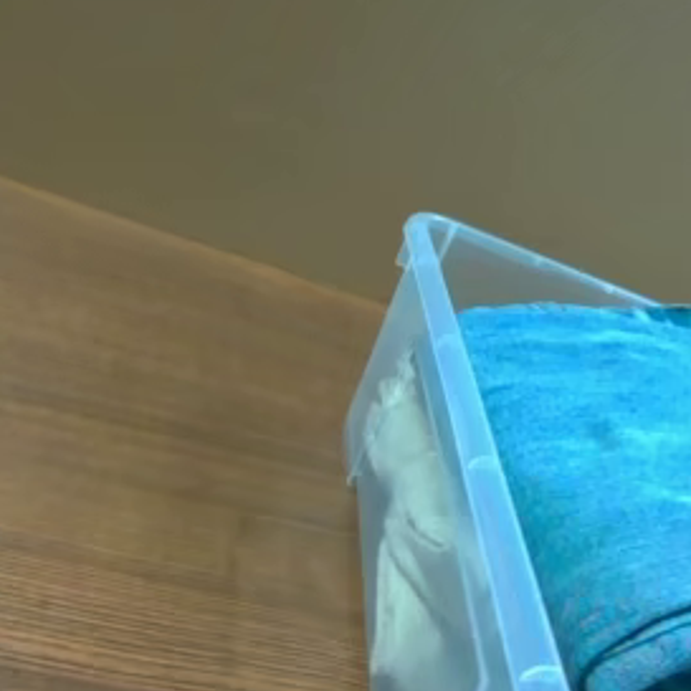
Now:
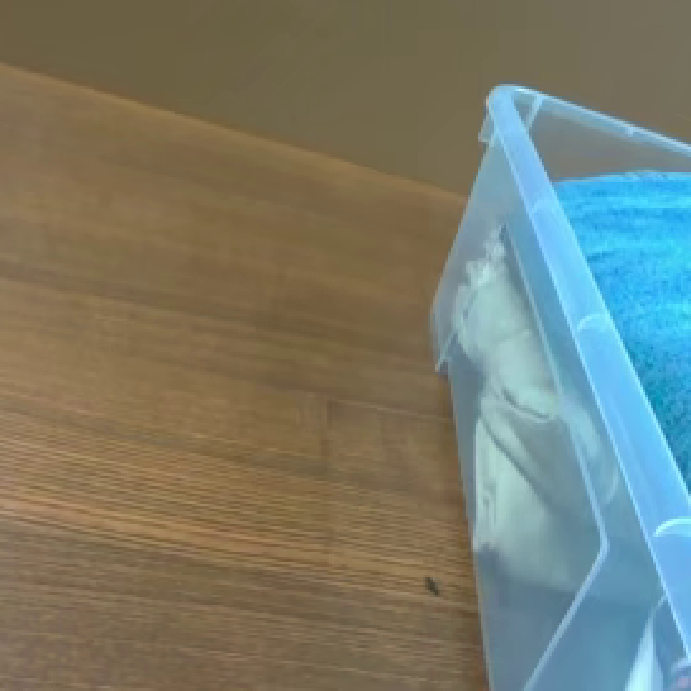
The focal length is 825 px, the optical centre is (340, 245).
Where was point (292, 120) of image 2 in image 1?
[223, 225]
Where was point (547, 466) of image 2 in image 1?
[442, 594]
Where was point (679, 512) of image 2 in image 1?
[544, 659]
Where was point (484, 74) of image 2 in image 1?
[409, 193]
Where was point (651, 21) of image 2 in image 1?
[564, 153]
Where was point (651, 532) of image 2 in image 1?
[518, 677]
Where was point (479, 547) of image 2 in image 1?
[376, 670]
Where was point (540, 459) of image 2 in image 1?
[435, 586]
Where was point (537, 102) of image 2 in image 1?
[452, 230]
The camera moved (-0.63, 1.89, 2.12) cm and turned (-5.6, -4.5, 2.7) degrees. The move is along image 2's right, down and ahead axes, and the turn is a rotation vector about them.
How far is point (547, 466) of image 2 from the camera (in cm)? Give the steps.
In image 1: (442, 594)
Lens distortion: small
Corrected for the turn = (442, 594) rotated by (5.6, 4.5, -2.7) degrees = (518, 500)
Disparity in y = 500 - 466 = 34 px
Pixels from centre = 500 - 245 = 255 px
Depth = (focal length * move down - pixels from centre * move ahead) / disparity = (825 * 1.89 - 255 * 2.12) / 34 = (1559.25 - 540.6) / 34 = 1018.65 / 34 = 30.0 cm
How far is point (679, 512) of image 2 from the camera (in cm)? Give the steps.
In image 1: (544, 659)
Lens distortion: small
Corrected for the turn = (544, 659) rotated by (5.6, 4.5, -2.7) degrees = (621, 559)
Disparity in x = 621 - 679 = -58 px
Pixels from centre = 621 - 340 = 281 px
Depth = (focal length * move right - pixels from centre * move ahead) / disparity = (825 * (-0.63) - 281 * 2.12) / (-58) = (-519.75 - 595.72) / (-58) = -1115.47 / (-58) = 19.2 cm
